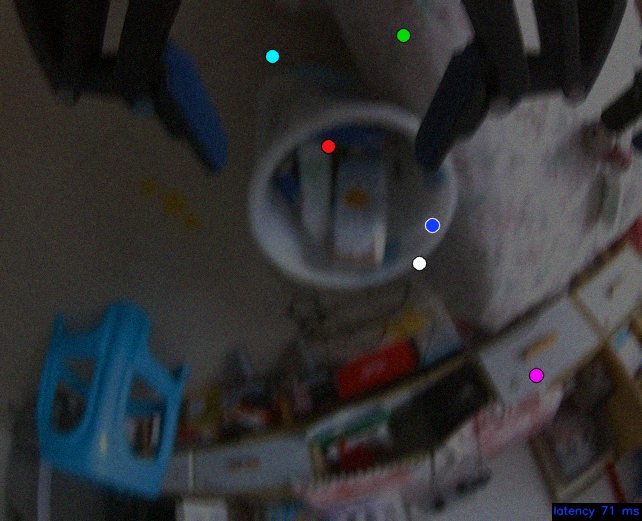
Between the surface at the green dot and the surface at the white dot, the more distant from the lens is the surface at the white dot.
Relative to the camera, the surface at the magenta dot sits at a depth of 0.491 m.
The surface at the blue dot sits 0.255 m from the camera.
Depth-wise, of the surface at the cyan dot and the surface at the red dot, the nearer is the surface at the red dot.
